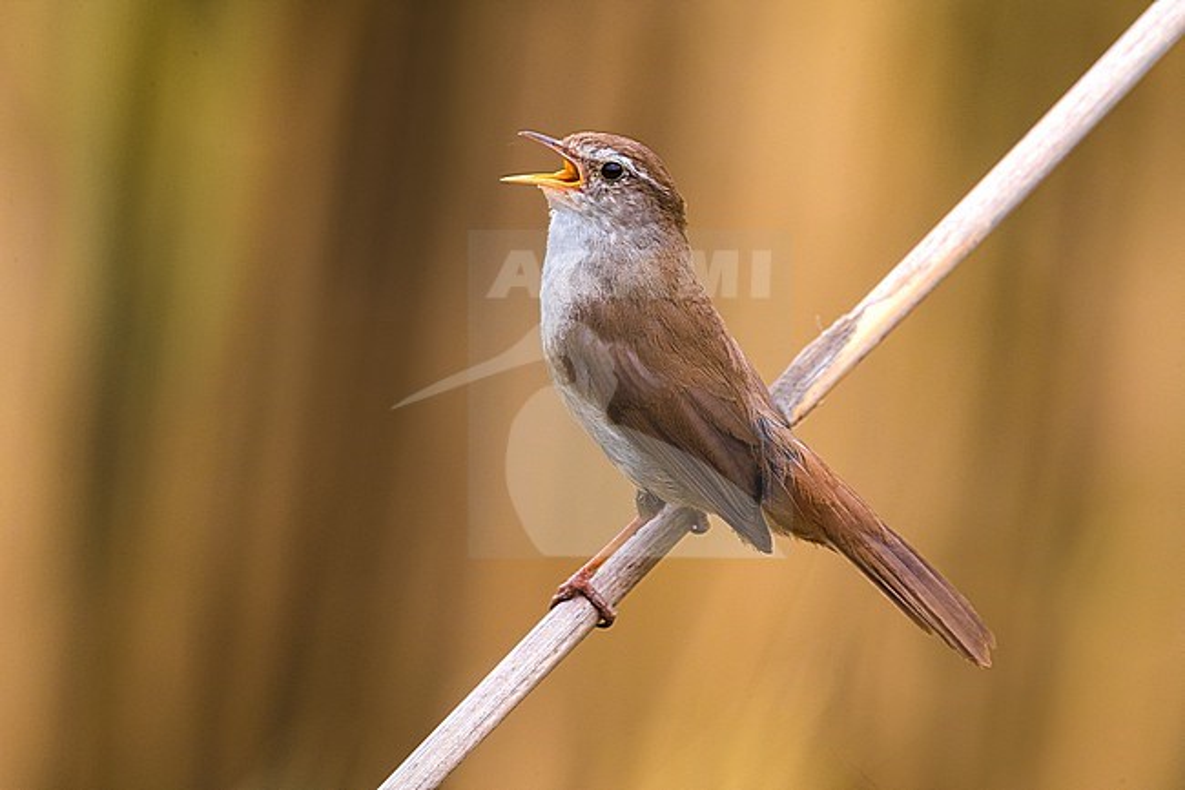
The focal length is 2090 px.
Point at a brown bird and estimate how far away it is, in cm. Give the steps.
Pixel: (693, 384)
Edges: (525, 132), (981, 665)
Apparent span = √((981 - 525)² + (665 - 132)²) = 701 px
Real span ≈ 13.8 cm
Distance from the camera = focal length × real span / apparent span = 2090 × 13.8 / 701 = 41.1 cm
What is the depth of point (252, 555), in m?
0.41
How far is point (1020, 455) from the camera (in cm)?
44.8
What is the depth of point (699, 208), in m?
0.40
